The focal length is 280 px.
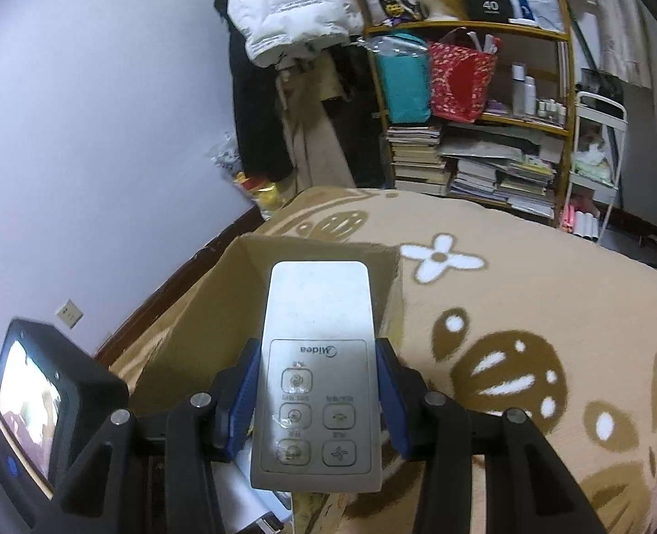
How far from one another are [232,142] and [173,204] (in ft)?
1.11

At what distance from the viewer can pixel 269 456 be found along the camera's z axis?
0.09m

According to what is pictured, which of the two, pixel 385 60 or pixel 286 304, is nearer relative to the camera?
pixel 286 304

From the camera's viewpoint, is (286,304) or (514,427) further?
(286,304)

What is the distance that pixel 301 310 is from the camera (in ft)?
0.40

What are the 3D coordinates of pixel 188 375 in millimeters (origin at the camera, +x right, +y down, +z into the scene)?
(-109, 85, 190)

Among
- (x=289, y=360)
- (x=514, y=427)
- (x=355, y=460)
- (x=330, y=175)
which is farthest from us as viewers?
(x=330, y=175)

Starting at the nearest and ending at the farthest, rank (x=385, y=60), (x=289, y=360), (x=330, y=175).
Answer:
1. (x=289, y=360)
2. (x=385, y=60)
3. (x=330, y=175)

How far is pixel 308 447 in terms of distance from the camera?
0.293 ft

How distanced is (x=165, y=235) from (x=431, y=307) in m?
1.05

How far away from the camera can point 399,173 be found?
1021mm

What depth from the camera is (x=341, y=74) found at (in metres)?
0.89

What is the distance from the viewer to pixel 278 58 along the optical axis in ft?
2.10

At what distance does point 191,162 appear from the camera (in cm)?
97.0

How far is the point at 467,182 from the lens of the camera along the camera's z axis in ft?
3.00

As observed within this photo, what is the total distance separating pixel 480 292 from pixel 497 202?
804mm

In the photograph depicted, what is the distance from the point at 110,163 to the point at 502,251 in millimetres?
1113

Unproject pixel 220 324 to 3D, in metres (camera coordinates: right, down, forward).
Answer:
(-0.091, 0.048, 0.224)

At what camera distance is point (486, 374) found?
8.13 inches

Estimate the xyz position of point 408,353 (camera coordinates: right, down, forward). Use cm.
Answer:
(7.3, 7.8, 24.1)

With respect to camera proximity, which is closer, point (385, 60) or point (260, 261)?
point (260, 261)

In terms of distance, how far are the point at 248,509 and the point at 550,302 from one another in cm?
33.9

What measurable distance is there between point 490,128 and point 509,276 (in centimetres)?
75.3
